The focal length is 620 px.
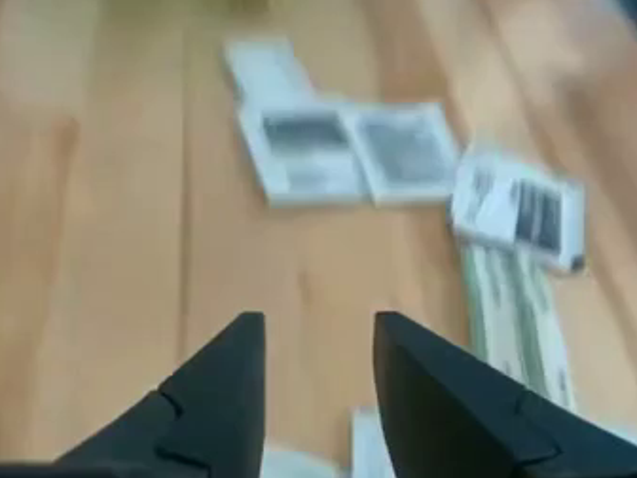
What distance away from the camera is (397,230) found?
0.253 metres

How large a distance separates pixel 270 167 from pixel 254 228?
0.103 feet

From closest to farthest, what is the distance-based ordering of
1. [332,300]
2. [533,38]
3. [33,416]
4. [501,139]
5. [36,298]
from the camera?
[33,416], [36,298], [332,300], [501,139], [533,38]

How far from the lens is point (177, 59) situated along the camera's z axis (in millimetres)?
286

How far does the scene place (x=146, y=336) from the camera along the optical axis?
7.87 inches

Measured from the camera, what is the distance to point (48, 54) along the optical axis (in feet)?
0.887

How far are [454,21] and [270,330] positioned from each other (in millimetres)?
233

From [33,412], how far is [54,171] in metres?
0.097

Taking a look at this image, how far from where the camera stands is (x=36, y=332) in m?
0.192

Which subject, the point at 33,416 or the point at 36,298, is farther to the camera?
the point at 36,298

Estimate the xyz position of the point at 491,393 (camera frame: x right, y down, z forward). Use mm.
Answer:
(21, 19, 76)

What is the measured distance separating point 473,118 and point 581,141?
0.184 feet

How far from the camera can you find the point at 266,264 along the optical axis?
22.8 centimetres

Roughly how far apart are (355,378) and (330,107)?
13.2cm

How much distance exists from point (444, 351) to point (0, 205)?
0.188 metres

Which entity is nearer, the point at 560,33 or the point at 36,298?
the point at 36,298

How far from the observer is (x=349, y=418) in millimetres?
200

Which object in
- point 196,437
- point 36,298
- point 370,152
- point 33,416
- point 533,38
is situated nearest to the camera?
point 196,437

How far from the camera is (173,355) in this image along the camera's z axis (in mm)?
199

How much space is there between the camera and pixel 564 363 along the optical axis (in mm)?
231

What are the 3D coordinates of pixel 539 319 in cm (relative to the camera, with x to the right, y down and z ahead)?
(8.2, 3.0, 23.8)

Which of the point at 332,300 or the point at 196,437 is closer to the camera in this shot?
the point at 196,437

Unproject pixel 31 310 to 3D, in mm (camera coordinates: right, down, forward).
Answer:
(-95, 24, 196)
